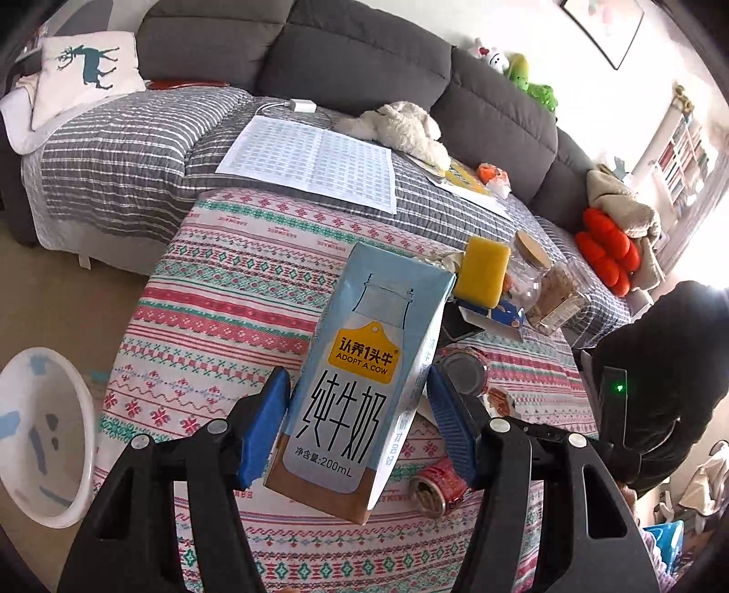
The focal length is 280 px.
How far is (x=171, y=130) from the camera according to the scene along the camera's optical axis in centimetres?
35.1

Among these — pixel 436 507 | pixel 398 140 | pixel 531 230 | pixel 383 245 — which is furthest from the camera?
pixel 531 230

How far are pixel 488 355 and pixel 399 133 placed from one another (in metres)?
0.50

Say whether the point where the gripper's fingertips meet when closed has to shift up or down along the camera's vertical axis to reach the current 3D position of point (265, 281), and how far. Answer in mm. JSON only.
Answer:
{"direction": "up", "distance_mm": 59}

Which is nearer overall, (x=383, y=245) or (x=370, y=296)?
(x=370, y=296)

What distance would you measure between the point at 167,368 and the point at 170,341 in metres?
0.03

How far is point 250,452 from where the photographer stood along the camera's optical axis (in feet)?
0.22

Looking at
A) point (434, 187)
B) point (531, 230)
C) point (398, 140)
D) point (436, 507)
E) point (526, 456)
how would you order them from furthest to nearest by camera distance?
point (531, 230)
point (398, 140)
point (434, 187)
point (436, 507)
point (526, 456)

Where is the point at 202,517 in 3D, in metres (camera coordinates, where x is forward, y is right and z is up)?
(0.039, -0.033, -0.045)

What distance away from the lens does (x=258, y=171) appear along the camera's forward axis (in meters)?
0.37

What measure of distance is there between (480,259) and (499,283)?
0.04 metres

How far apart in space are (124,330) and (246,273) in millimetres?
428

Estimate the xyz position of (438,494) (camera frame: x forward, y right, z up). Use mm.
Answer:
(182, 65, -156)

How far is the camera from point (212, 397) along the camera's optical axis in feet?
0.68

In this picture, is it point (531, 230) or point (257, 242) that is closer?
point (257, 242)

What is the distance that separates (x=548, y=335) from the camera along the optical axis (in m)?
0.48

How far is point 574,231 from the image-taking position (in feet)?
3.39

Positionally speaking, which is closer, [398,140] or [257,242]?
[257,242]

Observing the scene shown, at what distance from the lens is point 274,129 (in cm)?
43.6

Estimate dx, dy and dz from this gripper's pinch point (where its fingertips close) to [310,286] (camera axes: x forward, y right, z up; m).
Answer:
(0.197, -0.056, 0.053)

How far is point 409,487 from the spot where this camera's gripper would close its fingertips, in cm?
16.9

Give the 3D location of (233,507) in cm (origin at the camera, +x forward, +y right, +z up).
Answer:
(4.5, -2.8, -4.6)

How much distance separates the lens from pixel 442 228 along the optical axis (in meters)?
0.50

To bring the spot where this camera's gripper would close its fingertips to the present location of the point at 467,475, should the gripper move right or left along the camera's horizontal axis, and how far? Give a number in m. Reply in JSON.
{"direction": "right", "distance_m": 0.031}

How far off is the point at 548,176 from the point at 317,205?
3.562 ft

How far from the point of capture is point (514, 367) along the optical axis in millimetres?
376

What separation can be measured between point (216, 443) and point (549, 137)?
134.6cm
